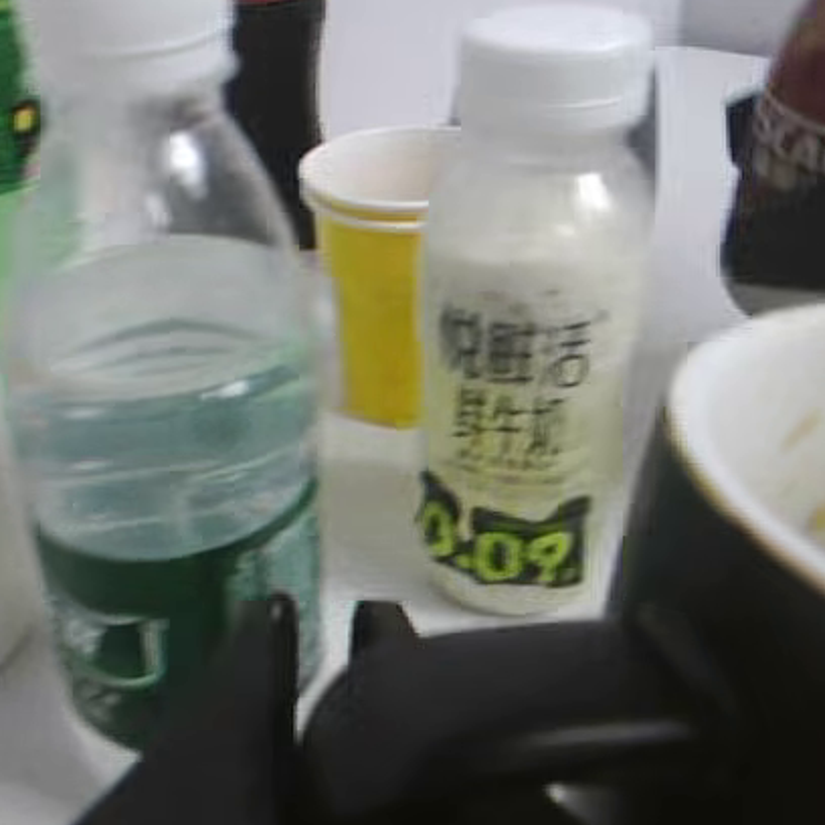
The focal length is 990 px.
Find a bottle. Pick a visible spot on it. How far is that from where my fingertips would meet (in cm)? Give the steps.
Where the fingertips would meet: at (322, 698), depth ~ 12.0 cm
Bottle: at (538, 221), depth ~ 21.1 cm
Forward = object depth - fingertip depth = 21.1 - 12.0 = 9.1 cm
Right of the fingertips ~ 4.8 cm
Down from the fingertips ~ -7.4 cm
Total distance = sqrt(forward**2 + right**2 + down**2) = sqrt(9.1**2 + 4.8**2 + (-7.4)**2) = 12.7 cm
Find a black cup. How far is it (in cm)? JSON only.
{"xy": [751, 710], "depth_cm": 7.1}
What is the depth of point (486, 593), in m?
0.258
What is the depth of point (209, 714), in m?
0.089
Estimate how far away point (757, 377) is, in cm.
10.4
